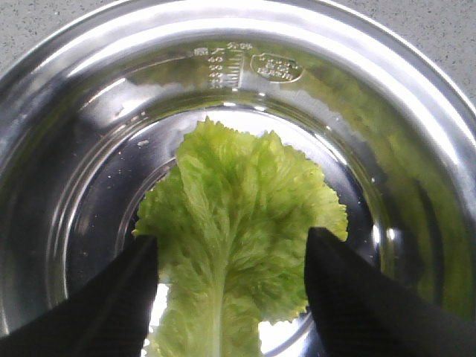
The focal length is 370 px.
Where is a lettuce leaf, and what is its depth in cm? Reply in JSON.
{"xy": [230, 215], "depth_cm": 20.7}
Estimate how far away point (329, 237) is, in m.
0.111
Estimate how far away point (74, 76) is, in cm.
16.8
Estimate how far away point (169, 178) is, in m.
0.212
